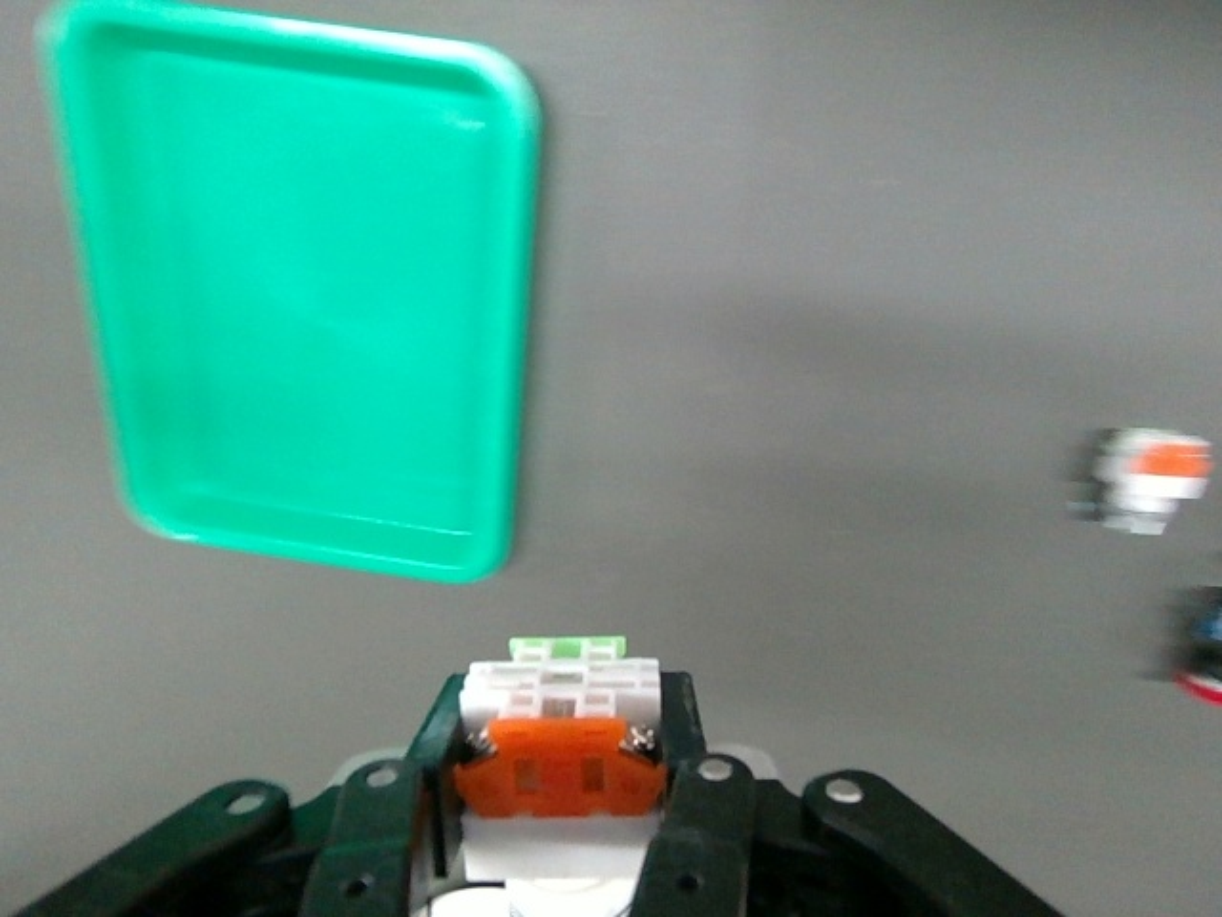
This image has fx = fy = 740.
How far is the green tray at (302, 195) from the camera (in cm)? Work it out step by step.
True size ≈ 26.7 cm
Edge pixels: (85, 275), (525, 305)
Apparent size = √((525 − 85)² + (305 − 275)²) = 441 px
Distance from the camera = focal length × true size / apparent size = 740 × 26.7 / 441 = 44.8 cm
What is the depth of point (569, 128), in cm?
41.5
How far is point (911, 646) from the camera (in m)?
0.535
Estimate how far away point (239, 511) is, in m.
0.527
